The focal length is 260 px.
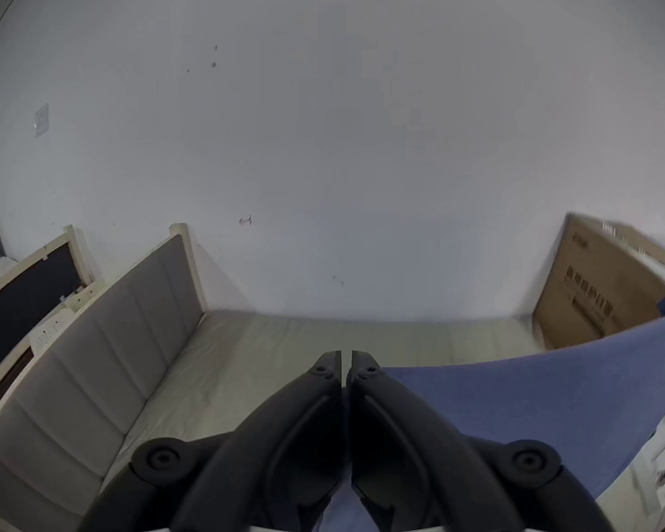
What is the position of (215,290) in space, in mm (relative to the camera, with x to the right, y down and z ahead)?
(-498, 109, 1045)

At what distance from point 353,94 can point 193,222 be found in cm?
72.2

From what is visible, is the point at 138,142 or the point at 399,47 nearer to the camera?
the point at 399,47

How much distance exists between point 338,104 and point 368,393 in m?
0.789

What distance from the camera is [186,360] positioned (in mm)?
808

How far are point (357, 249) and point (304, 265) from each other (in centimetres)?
20.0

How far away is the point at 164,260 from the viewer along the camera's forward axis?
781 mm

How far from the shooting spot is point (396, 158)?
742 millimetres

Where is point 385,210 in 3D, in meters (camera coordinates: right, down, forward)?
(0.172, -0.182, 0.826)

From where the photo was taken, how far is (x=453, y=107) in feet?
2.096

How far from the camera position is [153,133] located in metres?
0.733

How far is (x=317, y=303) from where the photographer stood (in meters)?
1.028

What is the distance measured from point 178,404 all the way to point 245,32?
3.837 feet

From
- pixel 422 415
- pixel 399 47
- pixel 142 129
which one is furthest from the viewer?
pixel 142 129

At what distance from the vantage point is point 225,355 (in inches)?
33.44

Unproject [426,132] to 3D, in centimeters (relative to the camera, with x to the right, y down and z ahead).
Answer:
(28.4, -40.4, 69.0)

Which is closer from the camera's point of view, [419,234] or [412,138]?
[412,138]

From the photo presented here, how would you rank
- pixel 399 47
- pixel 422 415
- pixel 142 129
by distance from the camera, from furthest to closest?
pixel 142 129 > pixel 399 47 > pixel 422 415

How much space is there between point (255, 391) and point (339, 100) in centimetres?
91.3

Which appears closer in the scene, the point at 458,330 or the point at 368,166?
the point at 368,166

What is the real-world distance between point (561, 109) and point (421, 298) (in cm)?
90.6

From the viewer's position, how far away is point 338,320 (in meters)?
1.027

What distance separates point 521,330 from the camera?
2.939 feet
